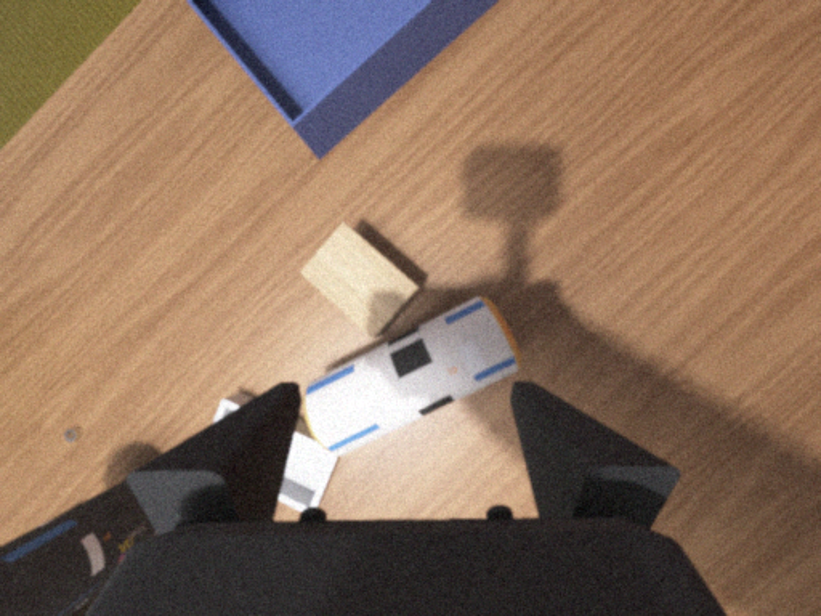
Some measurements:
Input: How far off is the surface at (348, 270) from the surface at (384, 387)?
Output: 7.5cm
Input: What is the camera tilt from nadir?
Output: 5°
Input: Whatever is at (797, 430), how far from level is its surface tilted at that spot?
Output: 0°
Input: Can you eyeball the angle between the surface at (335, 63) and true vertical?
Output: 90°
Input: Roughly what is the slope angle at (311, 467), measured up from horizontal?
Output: 0°
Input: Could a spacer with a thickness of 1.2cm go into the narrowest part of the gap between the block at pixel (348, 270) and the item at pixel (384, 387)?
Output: no
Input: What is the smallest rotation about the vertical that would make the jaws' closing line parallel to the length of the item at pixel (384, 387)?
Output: 27°
